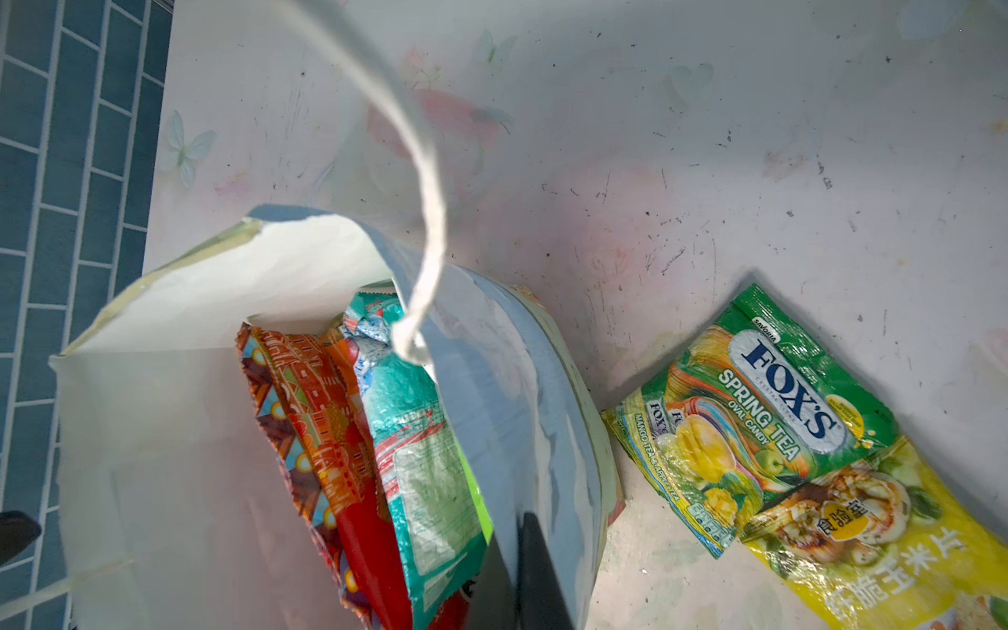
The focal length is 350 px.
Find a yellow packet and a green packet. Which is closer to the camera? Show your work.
Yellow packet: pixel (873, 543), depth ~ 23.3 cm
Green packet: pixel (754, 416), depth ~ 25.9 cm
Depths: 23.3 < 25.9
Closer to the camera: yellow packet
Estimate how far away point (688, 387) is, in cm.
27.6
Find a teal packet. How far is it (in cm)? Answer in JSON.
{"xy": [400, 434], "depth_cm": 15.5}
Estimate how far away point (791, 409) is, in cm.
25.7
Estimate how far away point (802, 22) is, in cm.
28.8
